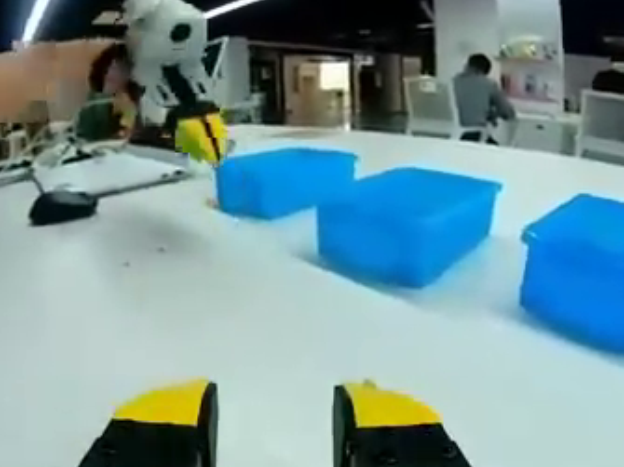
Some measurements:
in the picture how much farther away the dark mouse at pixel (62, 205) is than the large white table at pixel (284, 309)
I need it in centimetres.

17.0 centimeters

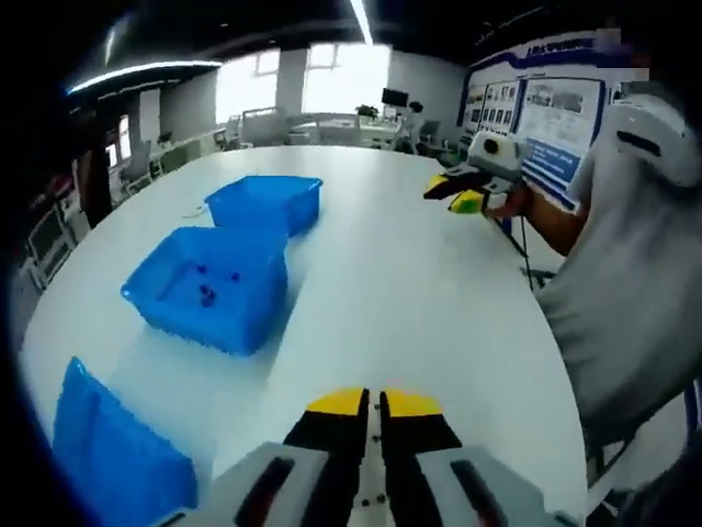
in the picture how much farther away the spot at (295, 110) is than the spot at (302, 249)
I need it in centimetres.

311.6 centimeters

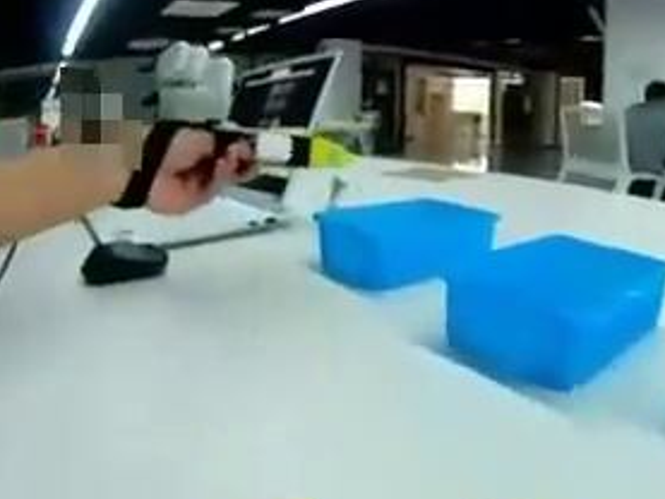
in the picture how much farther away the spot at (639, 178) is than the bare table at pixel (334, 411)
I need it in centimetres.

203.9 centimeters

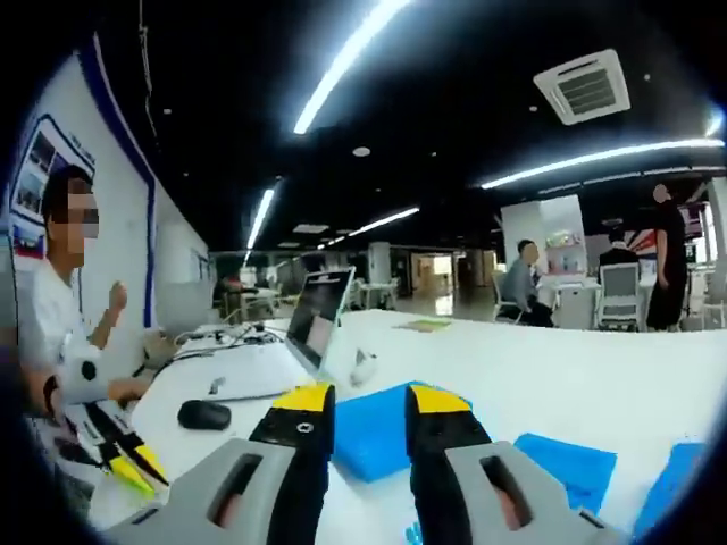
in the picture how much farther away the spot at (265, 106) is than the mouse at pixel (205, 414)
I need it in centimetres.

155.3 centimeters

